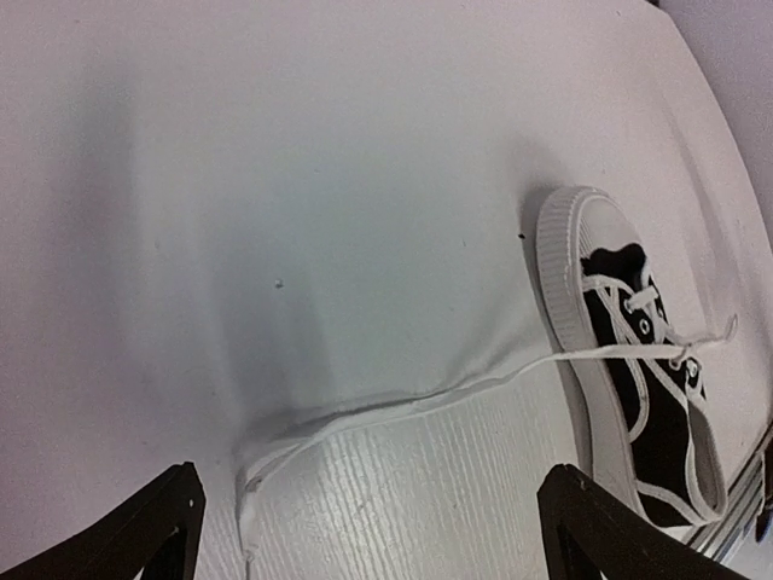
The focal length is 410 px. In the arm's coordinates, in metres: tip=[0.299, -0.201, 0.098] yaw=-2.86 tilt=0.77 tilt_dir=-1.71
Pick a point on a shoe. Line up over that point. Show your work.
Shoe: at (634, 363)
Going straight down, the gripper lands at: (301, 439)
Offset right in the picture ≈ 0.170 m
Offset up in the picture ≈ 0.032 m
Picture right, in the arm's axes = (cos(yaw), sin(yaw)) = (cos(-2.86), sin(-2.86)) = (-0.961, -0.278)
Picture up, in the arm's axes = (-sin(yaw), cos(yaw)) = (0.278, -0.961)
Move = offset right × picture right + offset up × picture up = 0.170 × (-0.961, -0.278) + 0.032 × (0.278, -0.961) = (-0.154, -0.078) m
Target = tip + move = (0.299, -0.201) + (-0.154, -0.078) = (0.145, -0.279) m
Length of the move = √((-0.154)² + (-0.078)²) = 0.173 m
Lined up before moving (within 0.02 m)? 0.173 ≥ 0.02, so no
